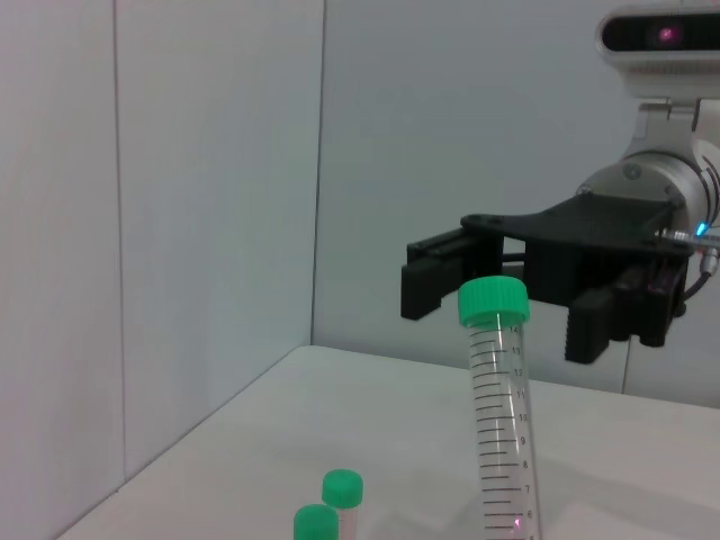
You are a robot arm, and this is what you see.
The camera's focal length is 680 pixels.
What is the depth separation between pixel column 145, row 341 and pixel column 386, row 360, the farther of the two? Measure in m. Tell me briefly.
It's 0.294 m deeper.

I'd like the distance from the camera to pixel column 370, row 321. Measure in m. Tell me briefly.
Depth: 0.872 m.

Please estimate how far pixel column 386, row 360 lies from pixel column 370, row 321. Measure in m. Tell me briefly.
Somewhere around 0.069 m.

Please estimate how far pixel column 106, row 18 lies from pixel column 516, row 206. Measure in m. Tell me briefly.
0.496 m

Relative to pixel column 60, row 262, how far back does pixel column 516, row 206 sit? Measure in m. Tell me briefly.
Around 0.360 m deeper.

